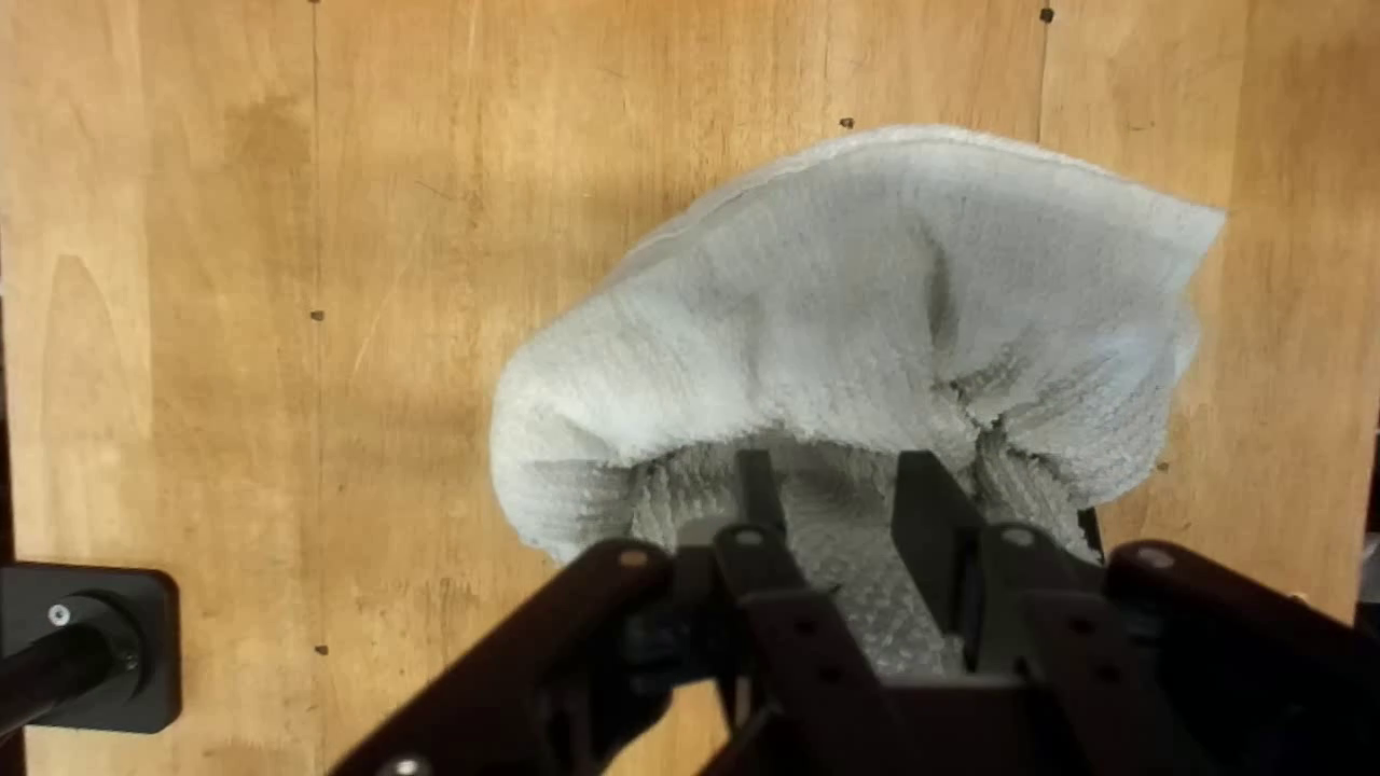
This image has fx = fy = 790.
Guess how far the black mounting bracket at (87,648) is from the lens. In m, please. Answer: It's 0.350 metres away.
